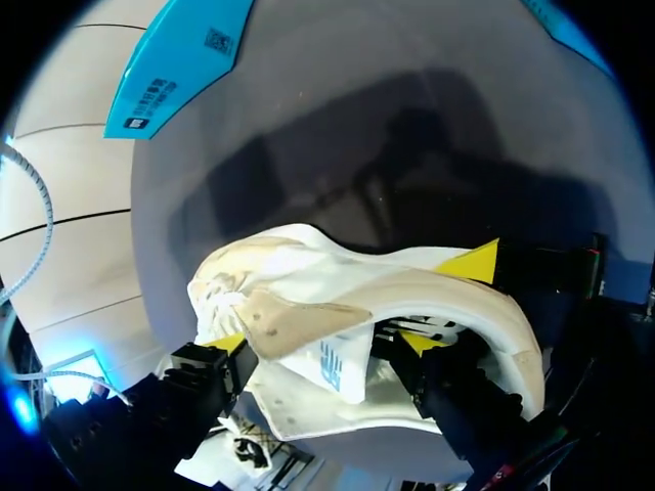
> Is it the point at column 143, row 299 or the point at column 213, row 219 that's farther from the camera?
The point at column 143, row 299
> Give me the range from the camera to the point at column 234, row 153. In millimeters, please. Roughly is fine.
215mm
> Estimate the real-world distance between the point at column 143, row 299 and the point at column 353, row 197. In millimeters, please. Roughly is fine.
789mm
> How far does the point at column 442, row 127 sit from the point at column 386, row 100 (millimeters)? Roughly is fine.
49mm
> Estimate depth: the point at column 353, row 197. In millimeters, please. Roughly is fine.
165mm
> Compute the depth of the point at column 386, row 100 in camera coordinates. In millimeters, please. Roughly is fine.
136mm
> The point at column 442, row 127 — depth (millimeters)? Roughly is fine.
123mm
